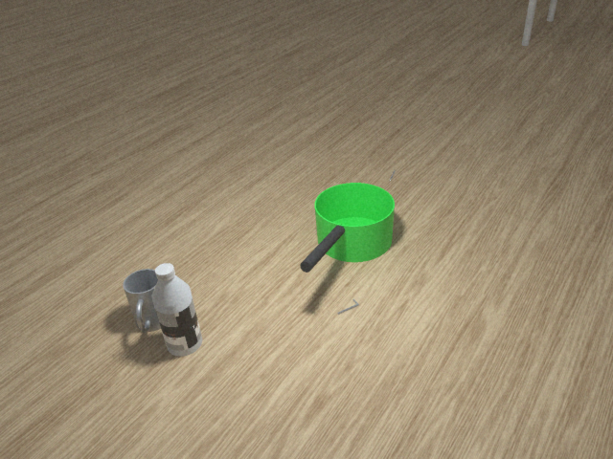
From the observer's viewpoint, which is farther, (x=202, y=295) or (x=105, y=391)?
(x=202, y=295)

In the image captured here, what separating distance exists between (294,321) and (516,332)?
15.68 inches

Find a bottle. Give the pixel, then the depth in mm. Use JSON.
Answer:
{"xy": [176, 312], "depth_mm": 896}

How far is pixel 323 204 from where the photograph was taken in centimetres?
120.7

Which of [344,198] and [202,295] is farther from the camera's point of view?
[344,198]

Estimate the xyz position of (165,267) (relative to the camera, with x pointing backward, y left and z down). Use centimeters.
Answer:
(-88.4, 23.1, 6.2)

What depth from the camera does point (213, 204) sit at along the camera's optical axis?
1.356 m

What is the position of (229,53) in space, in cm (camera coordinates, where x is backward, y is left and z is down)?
(-233.0, 33.2, -76.2)

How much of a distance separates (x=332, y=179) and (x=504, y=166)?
17.81 inches

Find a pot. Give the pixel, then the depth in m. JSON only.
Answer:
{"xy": [351, 211], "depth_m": 1.259}

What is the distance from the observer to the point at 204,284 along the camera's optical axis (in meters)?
1.110

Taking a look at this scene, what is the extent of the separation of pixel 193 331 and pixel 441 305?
45.9 cm

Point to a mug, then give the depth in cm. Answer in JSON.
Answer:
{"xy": [142, 299], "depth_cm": 96.2}

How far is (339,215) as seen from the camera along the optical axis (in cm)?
125.8

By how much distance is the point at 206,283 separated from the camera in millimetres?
1112

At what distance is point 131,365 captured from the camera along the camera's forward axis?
0.946 meters

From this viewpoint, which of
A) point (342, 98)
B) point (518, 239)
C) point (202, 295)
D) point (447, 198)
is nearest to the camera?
point (202, 295)

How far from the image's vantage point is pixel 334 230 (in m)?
1.065

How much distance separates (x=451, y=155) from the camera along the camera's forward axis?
148.8 centimetres

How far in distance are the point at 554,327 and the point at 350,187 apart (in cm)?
50.7
